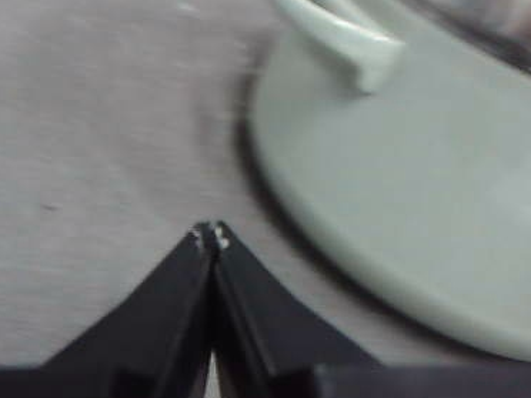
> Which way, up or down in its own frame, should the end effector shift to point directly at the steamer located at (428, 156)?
Down.
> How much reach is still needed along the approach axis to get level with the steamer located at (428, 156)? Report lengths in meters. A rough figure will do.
0.12 meters.
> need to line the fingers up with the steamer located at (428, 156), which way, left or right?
Right.
